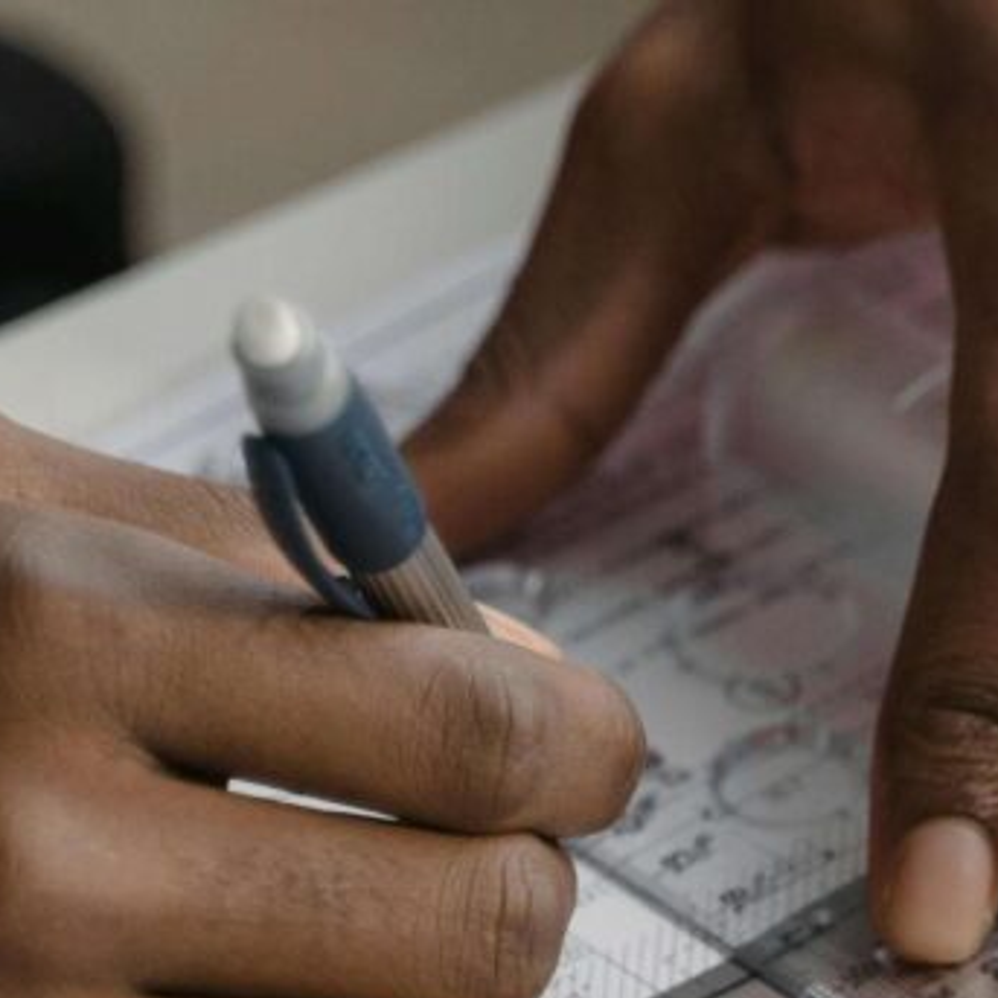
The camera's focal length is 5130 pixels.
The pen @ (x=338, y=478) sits 0.510 m from the camera.
